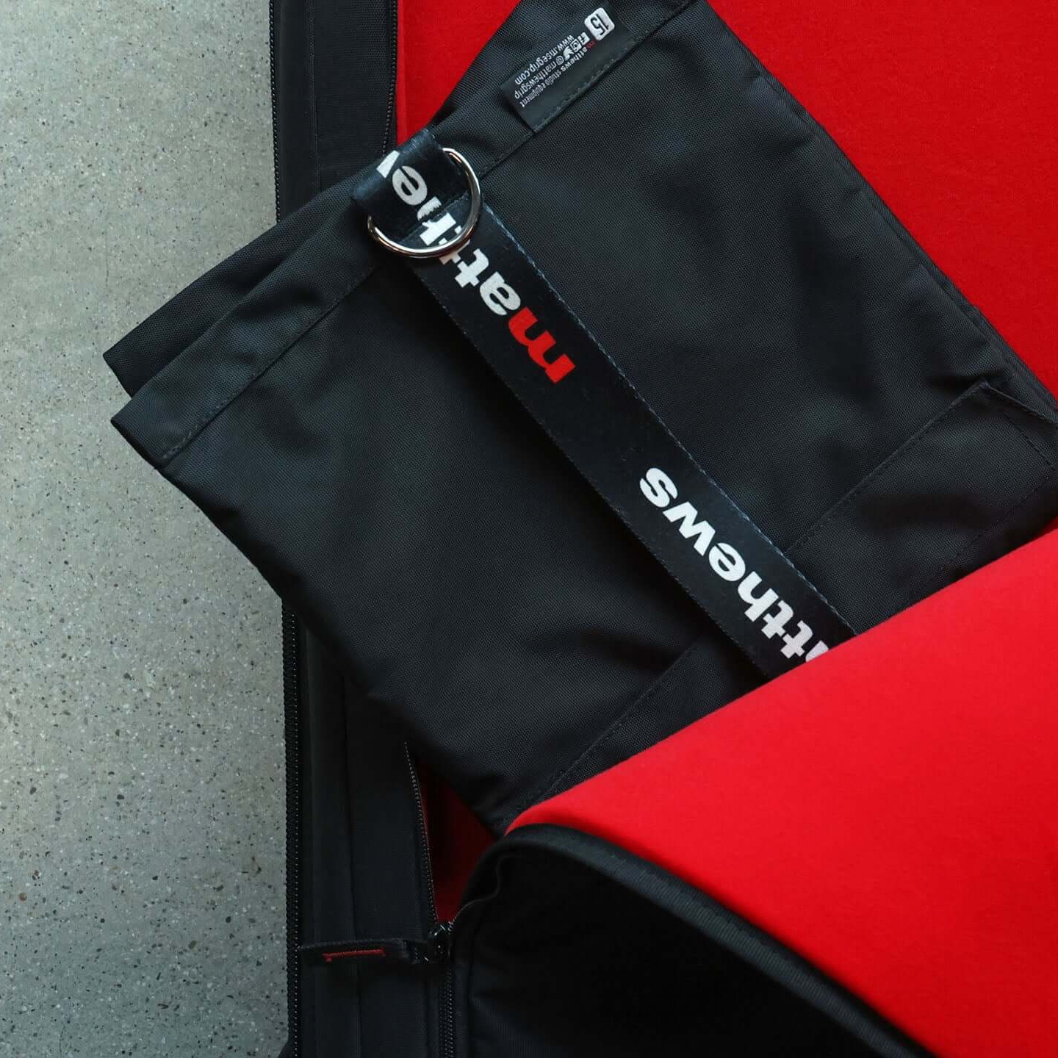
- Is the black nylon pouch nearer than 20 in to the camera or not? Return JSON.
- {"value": false}
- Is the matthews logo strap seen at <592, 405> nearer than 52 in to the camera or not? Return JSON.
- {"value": true}
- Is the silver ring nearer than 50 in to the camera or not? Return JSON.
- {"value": true}
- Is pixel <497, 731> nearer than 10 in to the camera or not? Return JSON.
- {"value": false}
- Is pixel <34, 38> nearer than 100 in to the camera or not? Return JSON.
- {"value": true}
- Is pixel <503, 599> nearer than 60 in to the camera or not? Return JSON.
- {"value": true}
